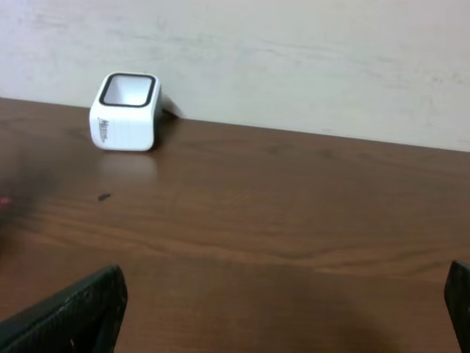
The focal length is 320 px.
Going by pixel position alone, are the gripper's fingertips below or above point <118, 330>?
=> above
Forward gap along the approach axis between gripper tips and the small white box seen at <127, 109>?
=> approximately 380 millimetres
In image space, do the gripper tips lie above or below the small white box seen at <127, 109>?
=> below
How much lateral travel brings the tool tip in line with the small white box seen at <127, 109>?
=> left by 222 millimetres
